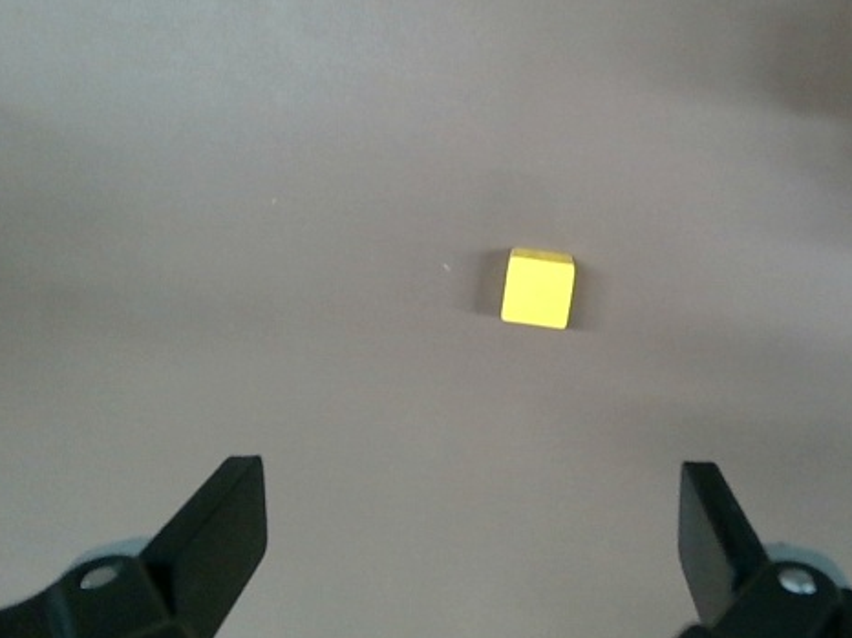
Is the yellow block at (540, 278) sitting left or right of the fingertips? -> Right
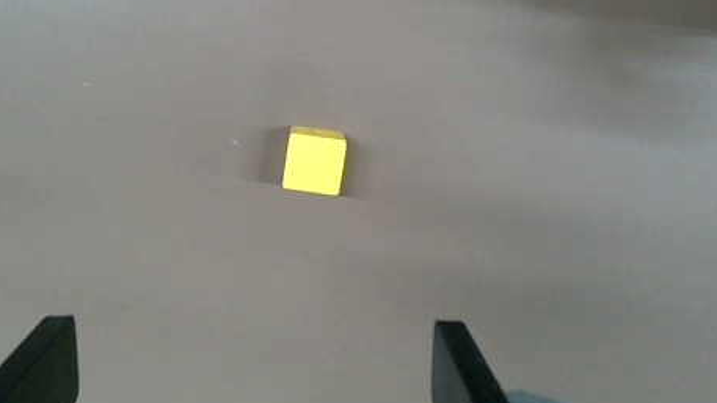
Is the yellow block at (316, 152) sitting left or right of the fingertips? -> Right
